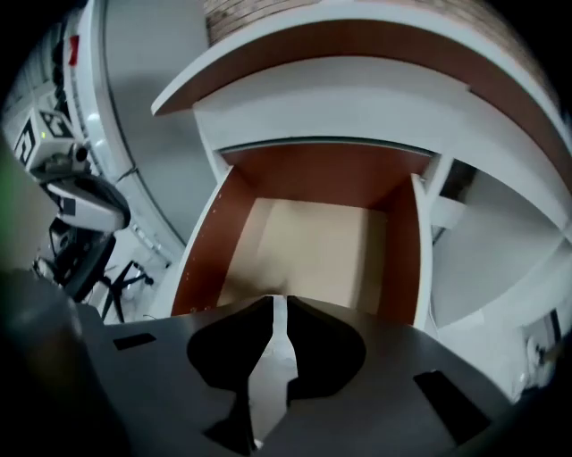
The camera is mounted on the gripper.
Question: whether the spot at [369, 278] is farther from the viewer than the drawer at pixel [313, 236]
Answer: No

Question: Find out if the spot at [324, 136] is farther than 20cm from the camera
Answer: No

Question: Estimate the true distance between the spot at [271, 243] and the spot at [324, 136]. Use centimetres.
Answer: 18.9

